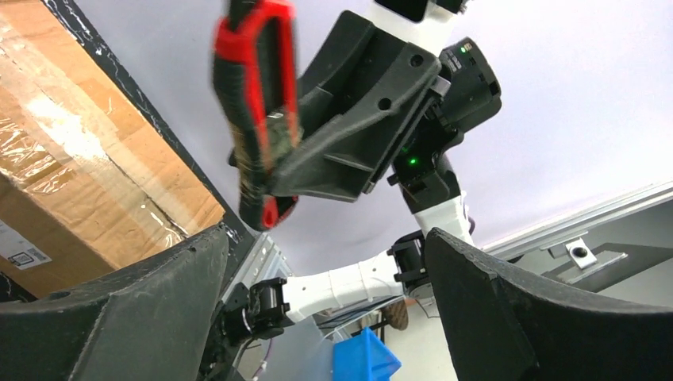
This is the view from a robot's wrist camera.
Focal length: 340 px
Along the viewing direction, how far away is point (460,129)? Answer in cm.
Around 30.8 centimeters.
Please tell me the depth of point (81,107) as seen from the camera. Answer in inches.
Around 12.0 inches.
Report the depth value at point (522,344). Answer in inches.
Around 2.9 inches.
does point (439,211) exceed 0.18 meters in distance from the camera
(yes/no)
Yes.
